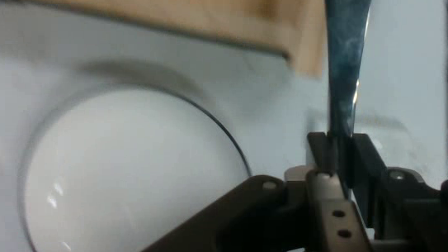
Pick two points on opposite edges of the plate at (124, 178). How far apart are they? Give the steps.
Actual size ≈ 16.1 cm
Edges: (29, 238), (200, 112)
Apparent size = √((200 - 29)² + (238 - 112)²) = 212 px
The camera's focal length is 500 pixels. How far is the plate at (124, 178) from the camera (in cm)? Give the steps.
Distance from the camera = focal length × actual size / apparent size = 500 × 16.1 / 212 = 38.0 cm
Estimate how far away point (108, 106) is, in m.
0.386
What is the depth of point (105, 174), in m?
0.391
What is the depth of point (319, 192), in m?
0.128
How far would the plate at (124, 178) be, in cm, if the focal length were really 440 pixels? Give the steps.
Distance from the camera = focal length × actual size / apparent size = 440 × 16.1 / 212 = 33.4 cm
